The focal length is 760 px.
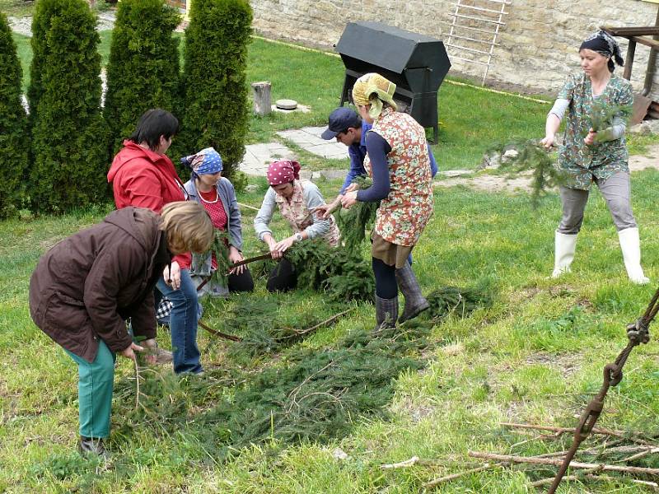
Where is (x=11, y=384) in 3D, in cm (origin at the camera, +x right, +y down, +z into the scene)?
(-212, 92, 508)

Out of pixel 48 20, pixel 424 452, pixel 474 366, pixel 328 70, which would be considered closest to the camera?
pixel 424 452

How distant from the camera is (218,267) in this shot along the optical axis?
6.28m

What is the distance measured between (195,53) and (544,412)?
7.51m

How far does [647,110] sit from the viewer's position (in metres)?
13.6

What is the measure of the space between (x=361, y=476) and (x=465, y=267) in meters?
3.57

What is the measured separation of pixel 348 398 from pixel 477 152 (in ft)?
33.1

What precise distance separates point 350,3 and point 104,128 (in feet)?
37.7

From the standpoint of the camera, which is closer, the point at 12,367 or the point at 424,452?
the point at 424,452

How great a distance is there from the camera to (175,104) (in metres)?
10.1

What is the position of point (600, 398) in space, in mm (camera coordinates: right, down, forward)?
(888, 495, 2490)

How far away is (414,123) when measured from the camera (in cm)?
487

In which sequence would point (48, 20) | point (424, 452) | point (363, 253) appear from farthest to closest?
1. point (48, 20)
2. point (363, 253)
3. point (424, 452)

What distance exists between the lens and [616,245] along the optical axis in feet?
22.9

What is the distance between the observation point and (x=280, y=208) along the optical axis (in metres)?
6.48

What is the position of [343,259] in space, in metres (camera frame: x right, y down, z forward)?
(0.12, 0.11, 6.41)

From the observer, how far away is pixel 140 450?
4.12 meters

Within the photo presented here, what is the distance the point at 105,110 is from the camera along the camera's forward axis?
9.84 meters

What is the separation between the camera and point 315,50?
20.5 m

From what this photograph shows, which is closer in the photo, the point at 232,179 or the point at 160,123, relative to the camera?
the point at 160,123

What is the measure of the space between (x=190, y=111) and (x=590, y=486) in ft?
25.9

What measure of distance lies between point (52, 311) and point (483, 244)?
15.3 ft

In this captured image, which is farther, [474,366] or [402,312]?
[402,312]
